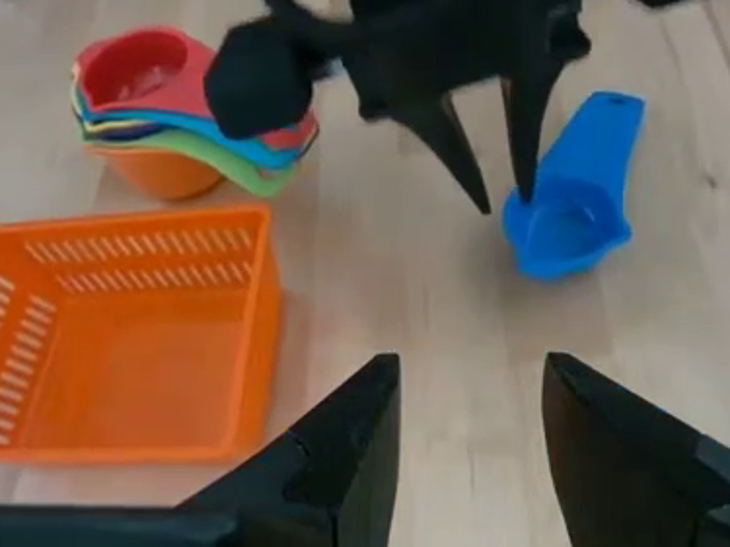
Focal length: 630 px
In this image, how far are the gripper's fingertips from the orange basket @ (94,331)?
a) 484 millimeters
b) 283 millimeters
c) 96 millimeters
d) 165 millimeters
b
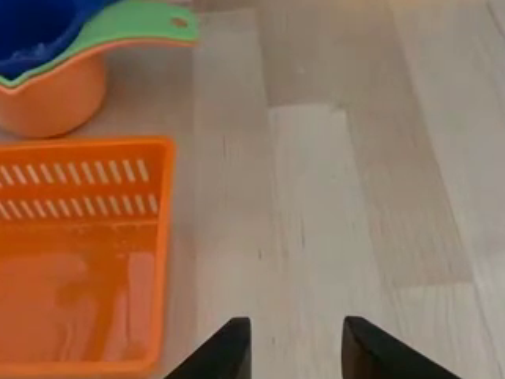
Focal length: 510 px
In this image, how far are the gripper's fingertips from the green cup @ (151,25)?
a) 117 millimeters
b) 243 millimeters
b
